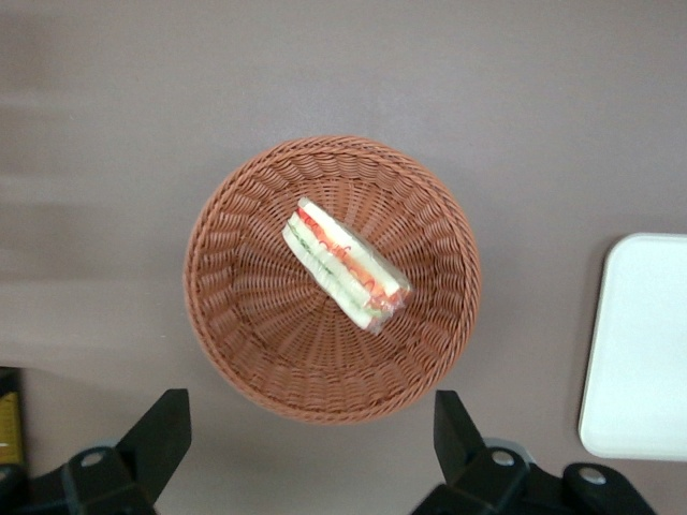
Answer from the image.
Would placing the basket seen at (236,322) require more free space than placing the sandwich seen at (346,265)?
Options: yes | no
Answer: yes
In a left-to-right scan of the image, is the tray seen at (644,343) met after or before the midpoint?
Options: after | before
Answer: after
